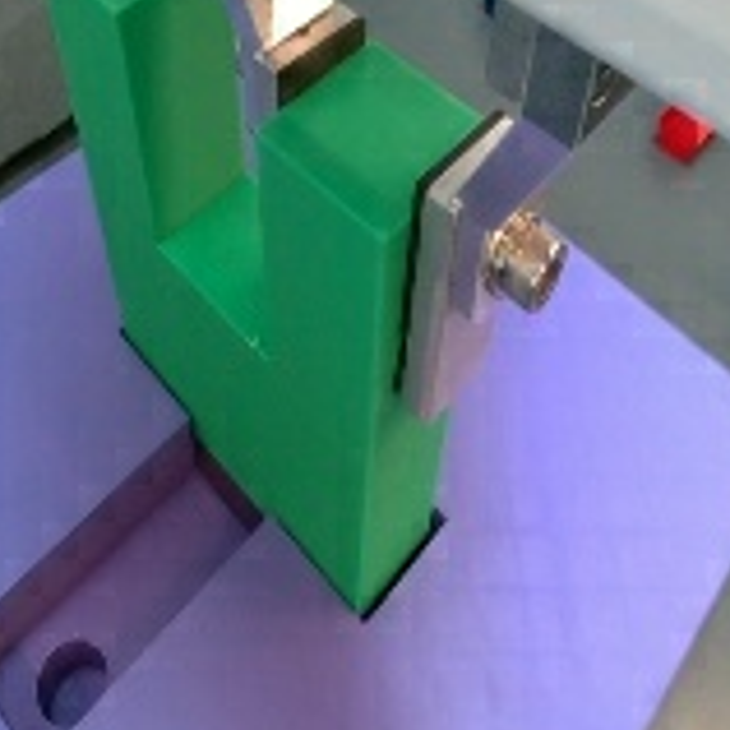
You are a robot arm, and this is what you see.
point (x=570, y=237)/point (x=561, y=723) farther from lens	Point (x=570, y=237).
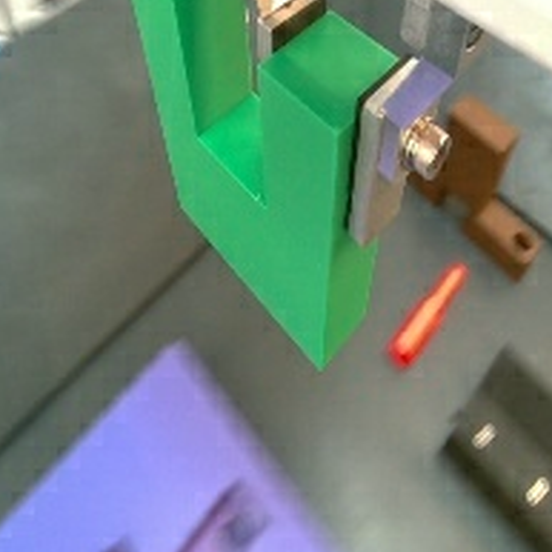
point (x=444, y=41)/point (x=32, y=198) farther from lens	Point (x=32, y=198).
